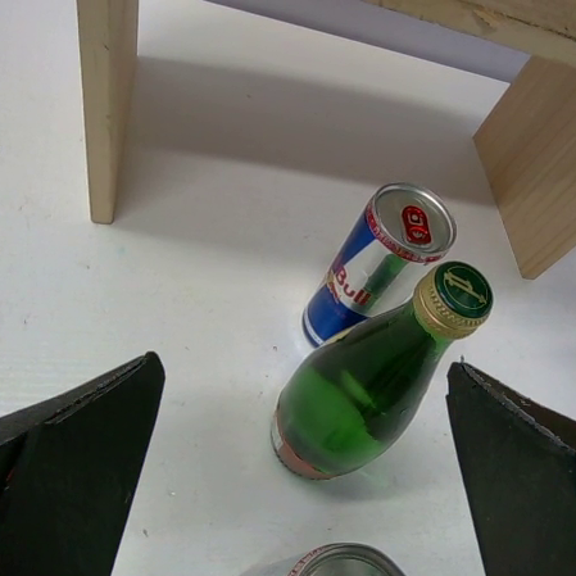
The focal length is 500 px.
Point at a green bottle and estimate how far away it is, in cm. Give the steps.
Position in the image: (352, 398)
Opposite edges: (346, 333), (418, 405)
Size in the image = sqrt((418 - 346)**2 + (405 - 333)**2) = 102 px
True size ~ 4.7 cm
Distance = focal length * true size / size in the image = 500 * 4.7 / 102 = 23.0 cm
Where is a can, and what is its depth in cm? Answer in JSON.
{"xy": [406, 227], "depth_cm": 27.2}
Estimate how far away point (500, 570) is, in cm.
10.4
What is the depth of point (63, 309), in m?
0.32
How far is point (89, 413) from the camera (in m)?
0.10
